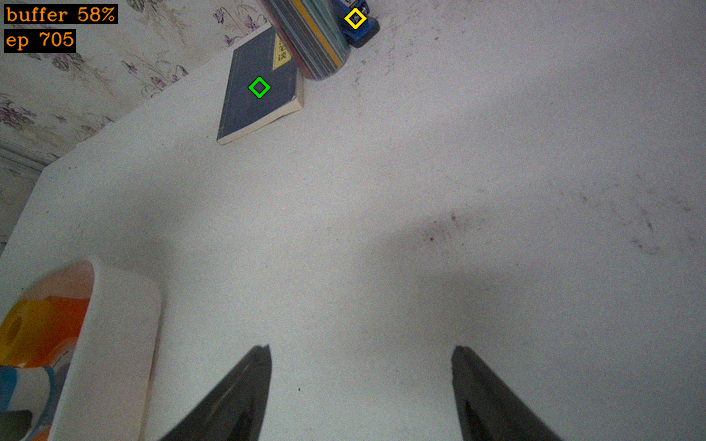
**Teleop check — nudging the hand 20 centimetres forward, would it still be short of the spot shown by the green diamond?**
Yes

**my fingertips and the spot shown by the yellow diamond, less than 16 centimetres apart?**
No

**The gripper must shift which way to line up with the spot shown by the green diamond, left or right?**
Left

